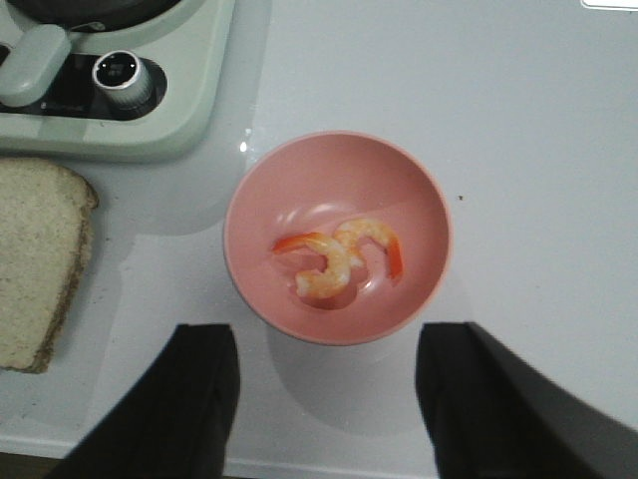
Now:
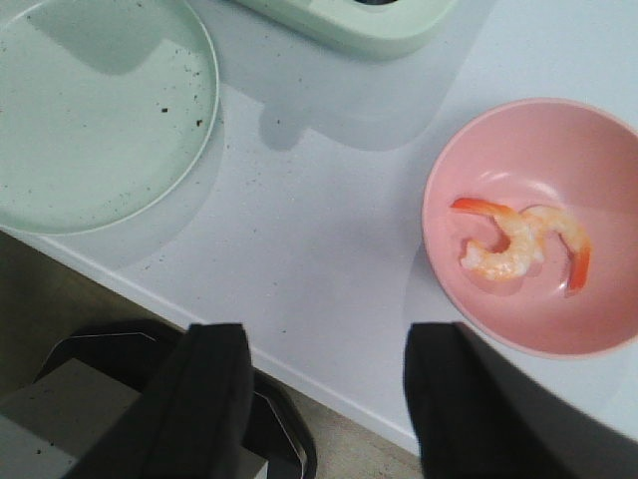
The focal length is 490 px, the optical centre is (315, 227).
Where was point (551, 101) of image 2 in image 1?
[302, 138]
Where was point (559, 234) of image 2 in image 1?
[370, 237]
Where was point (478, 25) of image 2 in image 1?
[251, 102]
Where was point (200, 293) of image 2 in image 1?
[79, 420]
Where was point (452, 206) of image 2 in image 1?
[273, 249]
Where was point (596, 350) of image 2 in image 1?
[407, 318]
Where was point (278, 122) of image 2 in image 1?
[108, 239]
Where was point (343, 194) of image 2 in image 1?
[184, 277]
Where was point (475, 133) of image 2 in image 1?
[254, 185]
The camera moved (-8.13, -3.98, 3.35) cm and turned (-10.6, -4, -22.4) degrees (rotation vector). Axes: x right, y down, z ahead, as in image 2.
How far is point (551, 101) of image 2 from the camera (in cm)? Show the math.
Same point in image 1: (302, 138)
Lens distortion: small
With the camera's turn undone = (302, 138) rotated by (10.6, 4, 22.4) degrees = (391, 51)
Disparity in x = 391 - 551 = -160 px
Pixels from centre = 391 - 315 = 76 px
Depth = (focal length · move right - pixels from centre · move ahead) / disparity = (490 · (-8.13) - 76 · 3.35) / (-160) = (-3983.7 - 254.6) / (-160) = -4238.3 / (-160) = 26.5 cm
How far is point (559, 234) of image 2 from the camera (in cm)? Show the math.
Same point in image 1: (370, 237)
Lens distortion: small
With the camera's turn undone = (370, 237) rotated by (10.6, 4, 22.4) degrees = (414, 175)
Disparity in x = 414 - 559 = -145 px
Pixels from centre = 414 - 315 = 99 px
Depth = (focal length · move right - pixels from centre · move ahead) / disparity = (490 · (-8.13) - 99 · 3.35) / (-145) = (-3983.7 - 331.65) / (-145) = -4315.35 / (-145) = 29.8 cm
